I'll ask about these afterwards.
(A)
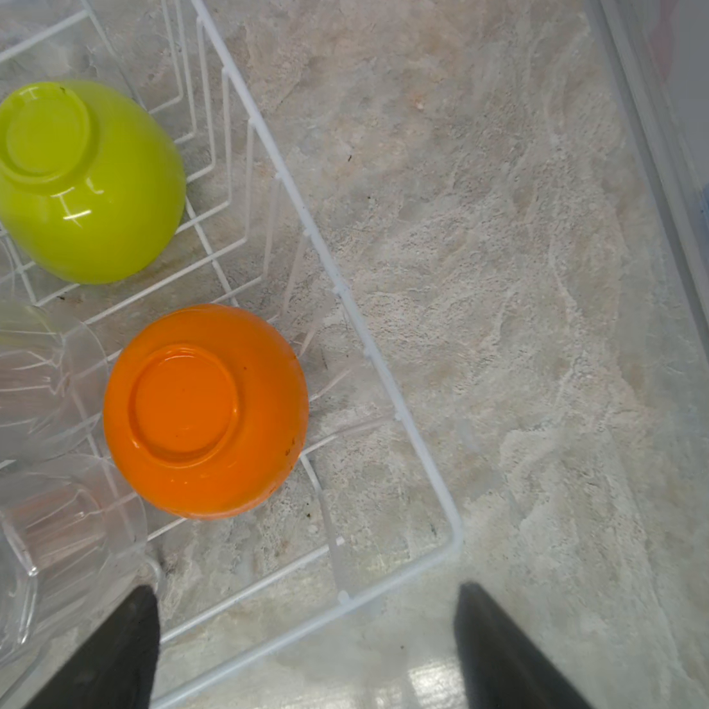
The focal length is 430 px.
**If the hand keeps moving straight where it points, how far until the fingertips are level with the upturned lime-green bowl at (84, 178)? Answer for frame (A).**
about 7.1 inches

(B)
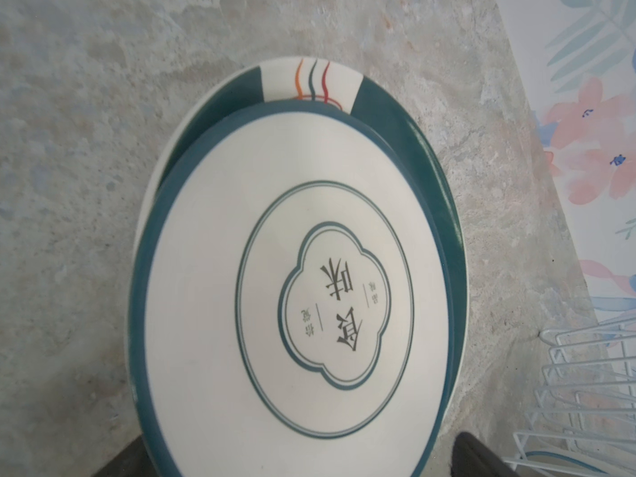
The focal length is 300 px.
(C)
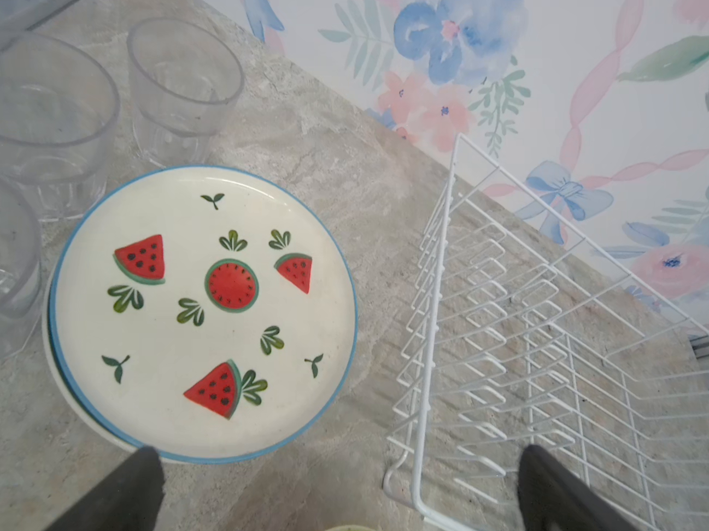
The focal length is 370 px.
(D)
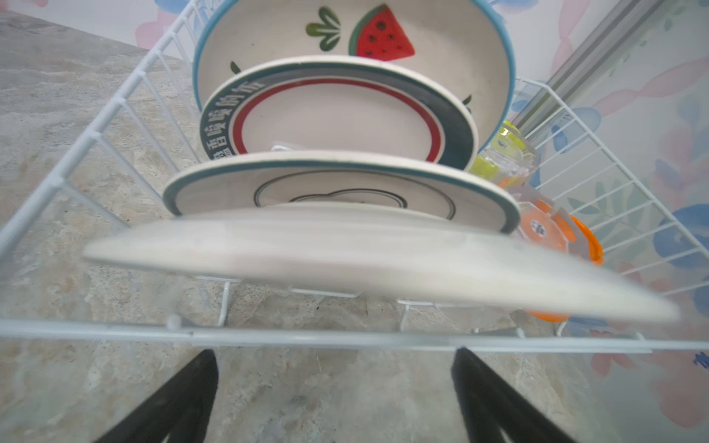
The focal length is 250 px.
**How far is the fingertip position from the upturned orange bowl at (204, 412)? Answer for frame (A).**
about 4.8 inches

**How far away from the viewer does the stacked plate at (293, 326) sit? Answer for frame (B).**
about 5.2 inches

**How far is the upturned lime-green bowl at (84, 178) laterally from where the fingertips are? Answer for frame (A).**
left 4.4 inches

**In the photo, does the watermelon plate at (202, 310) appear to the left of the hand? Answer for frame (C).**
yes

